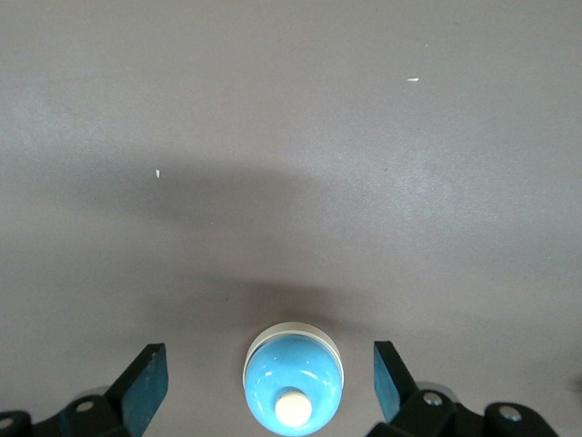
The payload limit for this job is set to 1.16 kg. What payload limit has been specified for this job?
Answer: The specified payload limit is 1.16 kg.
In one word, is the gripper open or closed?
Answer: Open.
Camera-to-blue domed bell at (293, 379) range in cm? Round it.
Answer: 19 cm.
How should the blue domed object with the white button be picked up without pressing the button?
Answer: Grasp it gently by its sides.
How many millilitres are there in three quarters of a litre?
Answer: There are 750 millilitres in three quarters of a litre.
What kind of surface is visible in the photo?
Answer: A plain, smooth grey surface.
Please compute the straight-line distance between the surface at (378, 284) and the blue domed bell at (293, 379). Give it in cm. Round it.
Answer: 8 cm.
